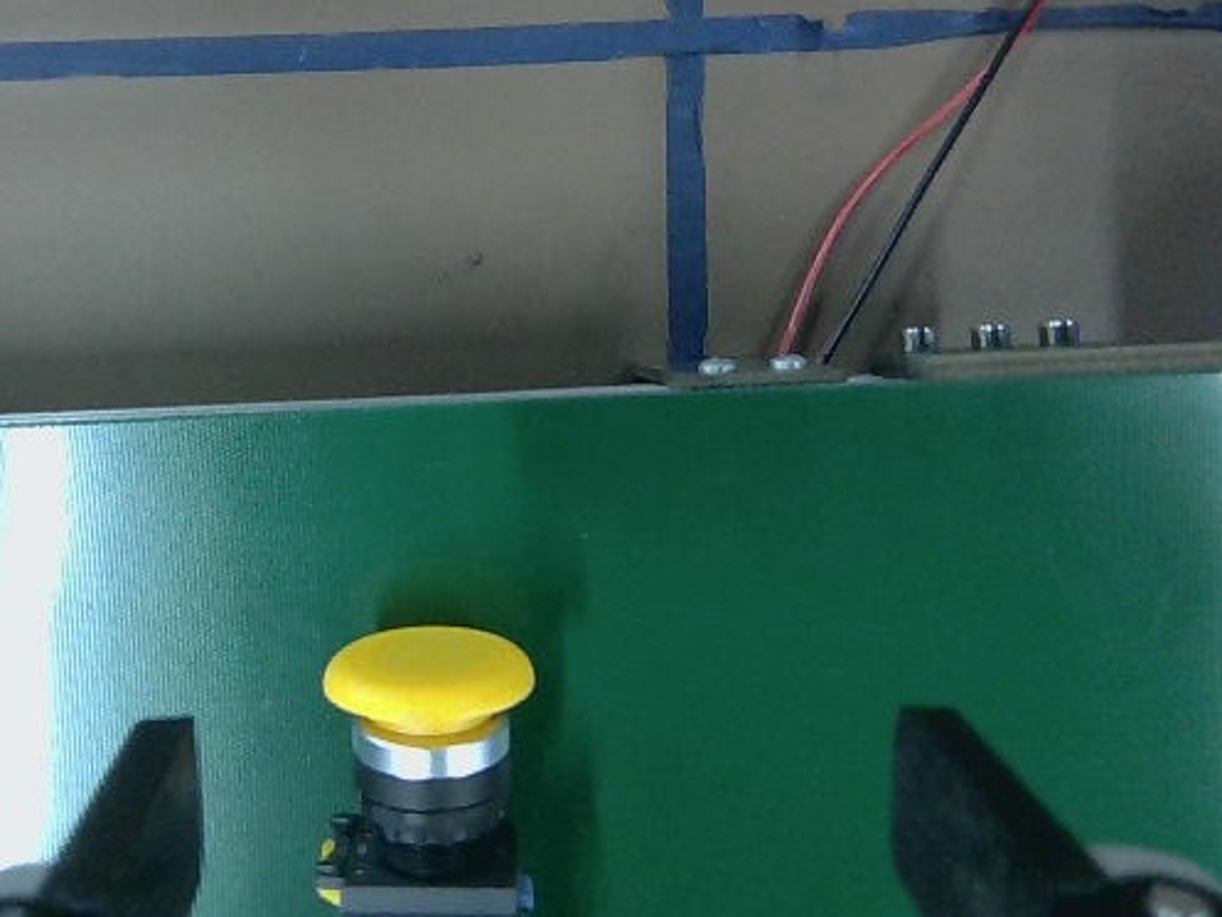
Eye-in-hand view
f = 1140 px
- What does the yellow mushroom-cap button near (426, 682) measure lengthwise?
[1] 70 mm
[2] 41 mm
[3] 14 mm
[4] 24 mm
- 2
